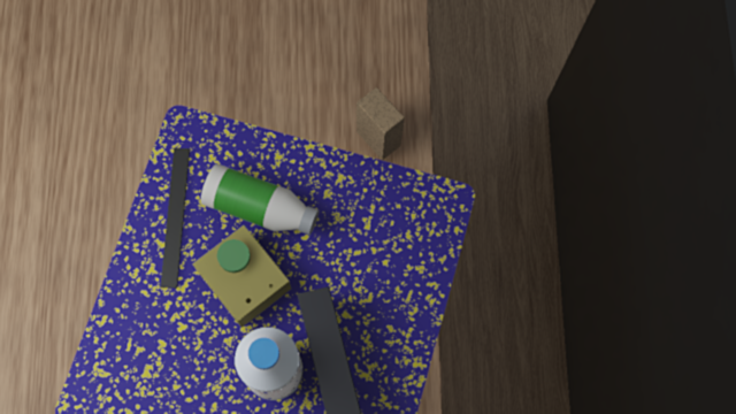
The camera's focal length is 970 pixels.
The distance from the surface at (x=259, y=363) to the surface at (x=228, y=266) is 15.2 cm.
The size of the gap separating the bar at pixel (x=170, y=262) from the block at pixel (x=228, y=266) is 2.2 cm.
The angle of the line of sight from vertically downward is 17 degrees.
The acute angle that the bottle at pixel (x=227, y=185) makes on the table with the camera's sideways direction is 21 degrees.
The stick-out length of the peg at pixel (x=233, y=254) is 1.1 cm.
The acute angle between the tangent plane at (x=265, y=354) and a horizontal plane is 0 degrees.
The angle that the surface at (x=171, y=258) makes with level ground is 0 degrees.
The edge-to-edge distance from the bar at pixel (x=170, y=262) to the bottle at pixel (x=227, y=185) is 2.6 cm.
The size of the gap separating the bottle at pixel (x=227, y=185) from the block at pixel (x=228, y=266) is 1.0 cm.
